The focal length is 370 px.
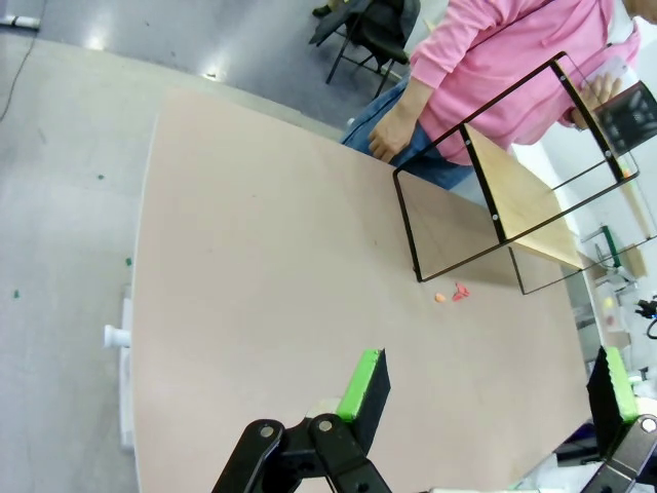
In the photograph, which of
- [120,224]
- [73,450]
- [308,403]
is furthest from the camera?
[120,224]

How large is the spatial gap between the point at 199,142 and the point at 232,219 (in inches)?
4.66

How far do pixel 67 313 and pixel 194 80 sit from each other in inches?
47.26

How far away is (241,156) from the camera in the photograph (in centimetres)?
48.4

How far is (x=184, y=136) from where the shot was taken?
436 mm

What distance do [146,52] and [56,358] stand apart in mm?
1366

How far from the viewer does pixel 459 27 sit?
507 millimetres

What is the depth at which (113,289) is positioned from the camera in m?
1.002

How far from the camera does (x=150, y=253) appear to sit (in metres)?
0.344

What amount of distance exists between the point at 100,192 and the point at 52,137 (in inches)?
12.30

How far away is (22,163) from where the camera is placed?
901 mm

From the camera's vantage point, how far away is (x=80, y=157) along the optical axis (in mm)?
1061

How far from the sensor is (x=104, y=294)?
3.204ft

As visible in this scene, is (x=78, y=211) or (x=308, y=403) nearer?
(x=308, y=403)

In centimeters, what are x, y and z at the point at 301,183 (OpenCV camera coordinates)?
(-5.1, -12.1, 53.4)

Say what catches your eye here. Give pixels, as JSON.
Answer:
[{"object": "shelf", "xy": [514, 196]}]

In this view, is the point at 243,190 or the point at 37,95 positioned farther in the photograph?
the point at 37,95

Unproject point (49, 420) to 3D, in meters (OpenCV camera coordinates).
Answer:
(-0.783, 0.423, 0.734)
